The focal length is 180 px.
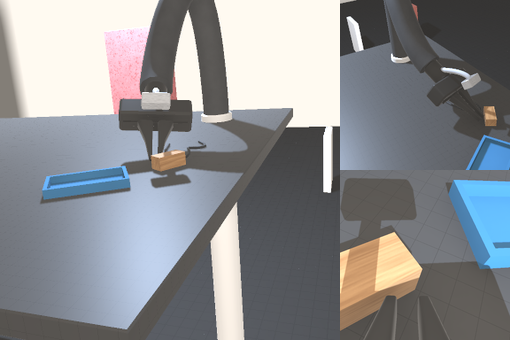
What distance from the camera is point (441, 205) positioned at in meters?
0.175

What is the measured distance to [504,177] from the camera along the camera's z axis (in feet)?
0.745

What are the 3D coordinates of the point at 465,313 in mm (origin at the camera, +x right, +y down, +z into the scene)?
(25, 36, 117)

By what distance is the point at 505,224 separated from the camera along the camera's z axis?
0.561ft

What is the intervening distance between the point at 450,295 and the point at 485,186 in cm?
11.6

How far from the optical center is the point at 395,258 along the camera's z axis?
0.099 metres

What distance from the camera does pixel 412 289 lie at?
0.116m

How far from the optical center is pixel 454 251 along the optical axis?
14.5cm

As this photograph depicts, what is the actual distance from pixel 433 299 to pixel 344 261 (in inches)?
2.32

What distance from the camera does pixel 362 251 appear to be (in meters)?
0.097

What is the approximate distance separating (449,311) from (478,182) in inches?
5.01

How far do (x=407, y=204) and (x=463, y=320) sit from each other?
0.108 metres

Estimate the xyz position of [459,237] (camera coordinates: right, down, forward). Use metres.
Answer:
(0.028, -0.014, 0.155)

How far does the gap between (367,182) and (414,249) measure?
0.091 m

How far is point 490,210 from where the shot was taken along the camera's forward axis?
0.179 m

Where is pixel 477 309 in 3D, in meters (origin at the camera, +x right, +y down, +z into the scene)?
(0.033, 0.034, 0.120)

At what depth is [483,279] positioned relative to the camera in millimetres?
135
